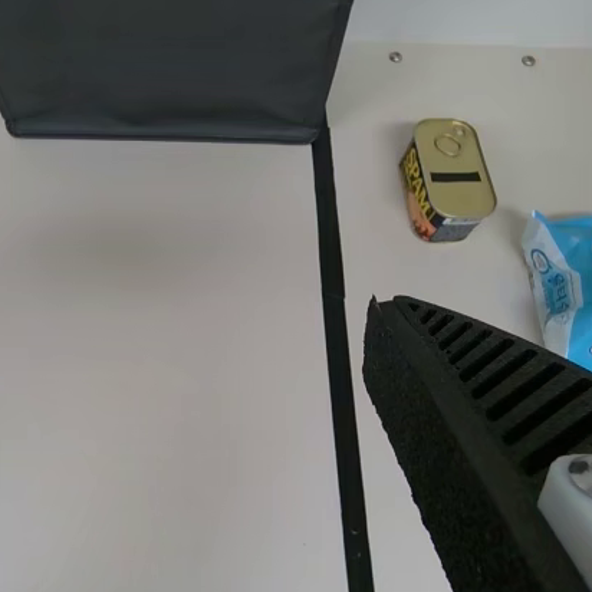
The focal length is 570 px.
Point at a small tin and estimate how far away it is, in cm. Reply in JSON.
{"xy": [446, 177], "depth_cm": 47.0}
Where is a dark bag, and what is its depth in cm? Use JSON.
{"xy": [101, 35], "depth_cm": 43.8}
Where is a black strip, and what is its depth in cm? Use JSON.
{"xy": [324, 184], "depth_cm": 52.3}
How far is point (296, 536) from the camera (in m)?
0.396
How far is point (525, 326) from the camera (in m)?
0.465
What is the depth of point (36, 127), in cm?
53.2
